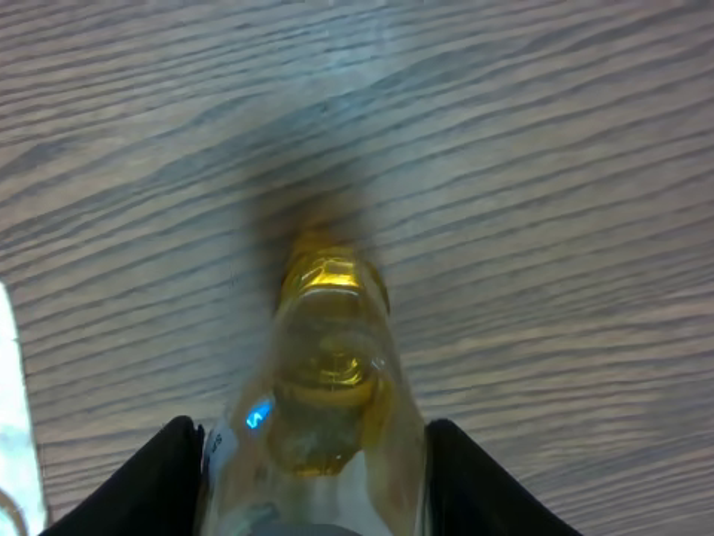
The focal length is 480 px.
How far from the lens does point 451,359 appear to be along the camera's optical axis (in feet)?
0.71

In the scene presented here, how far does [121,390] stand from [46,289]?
0.05m

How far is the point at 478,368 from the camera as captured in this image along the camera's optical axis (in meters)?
0.22

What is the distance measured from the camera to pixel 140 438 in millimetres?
212

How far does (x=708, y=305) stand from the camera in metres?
0.22

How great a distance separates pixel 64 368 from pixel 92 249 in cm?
5.5

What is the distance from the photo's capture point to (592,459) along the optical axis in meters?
0.23

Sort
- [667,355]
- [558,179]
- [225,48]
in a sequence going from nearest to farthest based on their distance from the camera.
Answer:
[225,48] < [558,179] < [667,355]

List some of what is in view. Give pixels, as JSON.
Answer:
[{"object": "small clear yellow-liquid plastic bottle", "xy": [326, 343]}]

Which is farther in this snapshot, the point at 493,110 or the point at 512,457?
the point at 512,457

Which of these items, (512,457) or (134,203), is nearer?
(134,203)

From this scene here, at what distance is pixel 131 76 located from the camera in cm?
18.0

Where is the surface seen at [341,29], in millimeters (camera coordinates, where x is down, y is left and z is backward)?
(-92, 6, -184)

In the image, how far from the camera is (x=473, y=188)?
0.20 metres

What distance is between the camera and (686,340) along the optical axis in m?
0.23

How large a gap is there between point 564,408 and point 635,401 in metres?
0.03

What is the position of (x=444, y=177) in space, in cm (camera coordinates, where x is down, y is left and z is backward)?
(-3.7, -3.5, -20.0)
